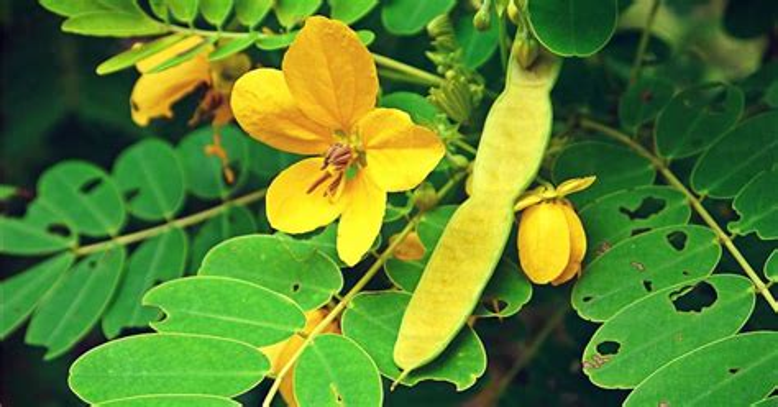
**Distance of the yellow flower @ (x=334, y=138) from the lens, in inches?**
Its depth is about 16.4 inches.

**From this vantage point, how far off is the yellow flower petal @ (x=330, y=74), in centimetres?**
That's 40.2 centimetres.

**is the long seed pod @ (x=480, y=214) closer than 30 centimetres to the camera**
no

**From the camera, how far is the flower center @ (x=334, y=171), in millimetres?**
Estimated at 415 millimetres.

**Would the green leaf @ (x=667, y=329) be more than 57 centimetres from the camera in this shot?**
no

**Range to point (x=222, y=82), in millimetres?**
Close to 462 millimetres.

